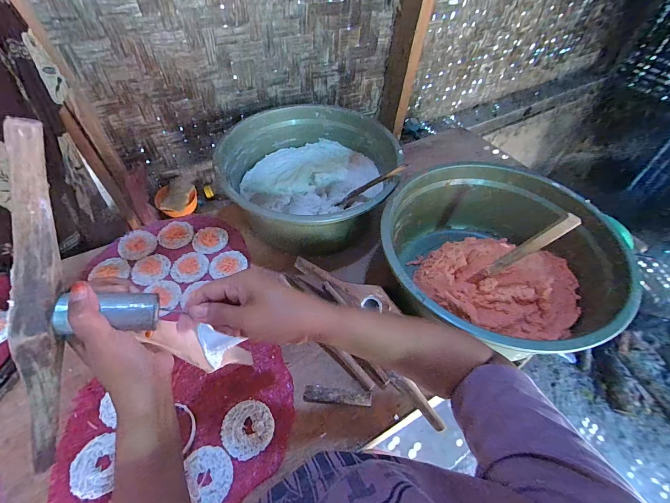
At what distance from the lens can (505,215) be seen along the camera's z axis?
73.3cm

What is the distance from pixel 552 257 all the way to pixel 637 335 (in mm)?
1400

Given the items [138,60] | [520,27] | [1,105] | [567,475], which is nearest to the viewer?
[567,475]

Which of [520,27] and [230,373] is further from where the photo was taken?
[520,27]

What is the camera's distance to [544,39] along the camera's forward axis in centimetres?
117.4

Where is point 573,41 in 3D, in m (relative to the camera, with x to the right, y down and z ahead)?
(0.952, -0.838, 1.268)

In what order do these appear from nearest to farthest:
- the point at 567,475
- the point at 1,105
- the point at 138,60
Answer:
the point at 567,475
the point at 1,105
the point at 138,60

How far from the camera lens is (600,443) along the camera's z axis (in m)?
1.353

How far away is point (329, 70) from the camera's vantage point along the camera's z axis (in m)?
0.927

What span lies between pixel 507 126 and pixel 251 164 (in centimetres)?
111.9

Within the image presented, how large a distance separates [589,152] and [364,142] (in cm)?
139.9

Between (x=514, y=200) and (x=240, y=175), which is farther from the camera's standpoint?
(x=240, y=175)

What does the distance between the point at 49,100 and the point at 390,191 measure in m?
0.634

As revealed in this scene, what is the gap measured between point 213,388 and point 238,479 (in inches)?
5.77

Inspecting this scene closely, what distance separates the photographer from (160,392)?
0.983 feet

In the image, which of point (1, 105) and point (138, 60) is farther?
point (138, 60)

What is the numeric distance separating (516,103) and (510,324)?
121.5 cm

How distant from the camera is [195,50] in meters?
0.728

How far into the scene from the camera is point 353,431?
1.708 ft

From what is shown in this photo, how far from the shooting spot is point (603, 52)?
1366mm

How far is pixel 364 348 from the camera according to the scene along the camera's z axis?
0.338 metres

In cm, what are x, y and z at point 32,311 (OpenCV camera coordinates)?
(-22.0, 4.3, 23.0)

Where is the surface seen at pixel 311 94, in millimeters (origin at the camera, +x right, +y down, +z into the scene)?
(-70, -469, 948)
